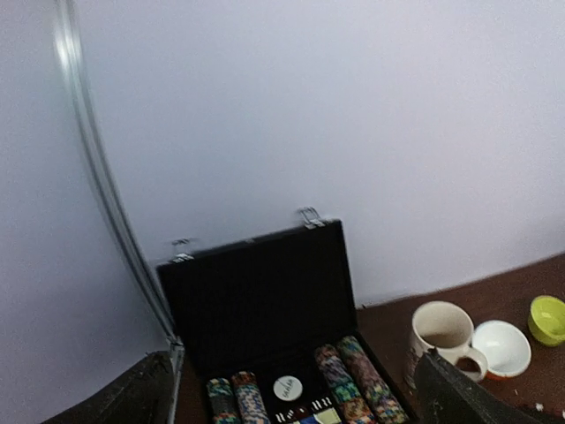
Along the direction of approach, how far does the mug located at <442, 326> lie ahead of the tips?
0.240 m.
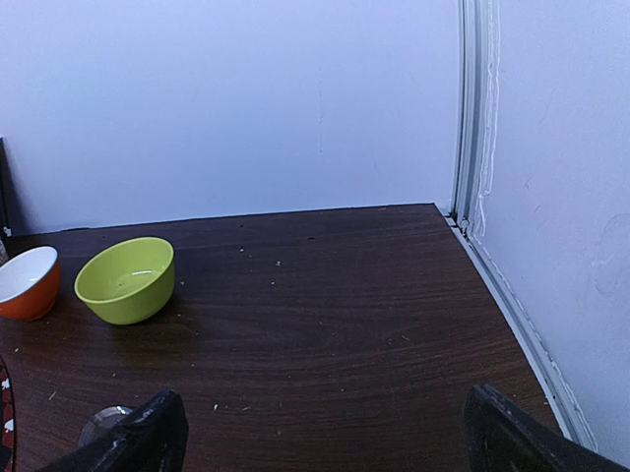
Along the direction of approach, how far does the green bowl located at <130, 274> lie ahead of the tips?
0.229 m.
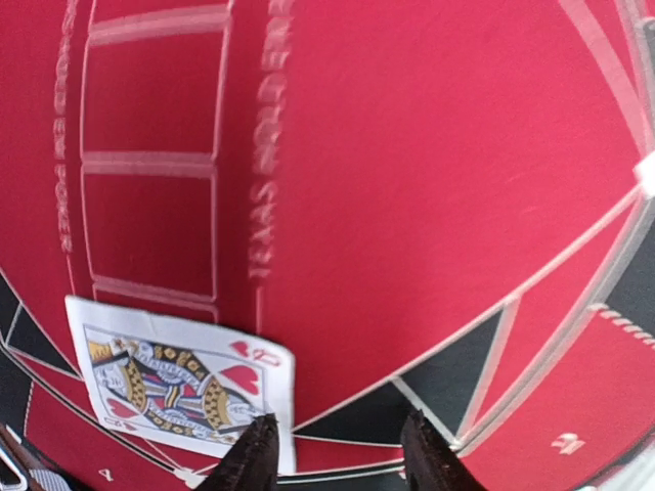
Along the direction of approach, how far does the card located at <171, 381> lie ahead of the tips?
0.009 m.
